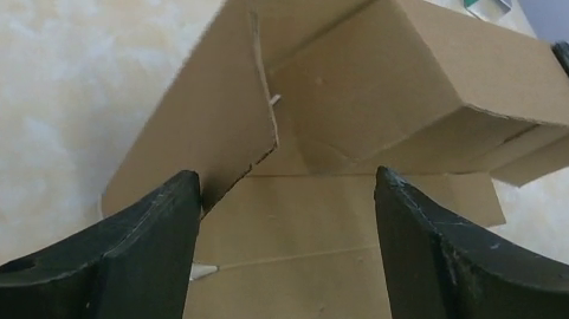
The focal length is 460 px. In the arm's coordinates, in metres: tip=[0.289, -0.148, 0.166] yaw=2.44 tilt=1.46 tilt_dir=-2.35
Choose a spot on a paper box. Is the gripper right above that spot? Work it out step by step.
Paper box: pixel (360, 76)
Where the gripper would land: (142, 277)
Gap right in the picture ≈ 0.027 m
Gap up in the picture ≈ 0.046 m
Picture right, in the arm's axes = (cos(yaw), sin(yaw)) = (cos(2.44), sin(2.44)) = (-0.764, 0.645)
Picture up, in the arm's axes = (-sin(yaw), cos(yaw)) = (-0.645, -0.764)
Move = gap right · picture right + gap up · picture up = 0.027 · (-0.764, 0.645) + 0.046 · (-0.645, -0.764) = (-0.050, -0.018) m
Target = tip + move = (0.289, -0.148) + (-0.050, -0.018) = (0.239, -0.166) m
Distance to move = √((-0.050)² + (-0.018)²) = 0.053 m
Lined up (within 0.02 m)? 0.053 ≥ 0.02, so no
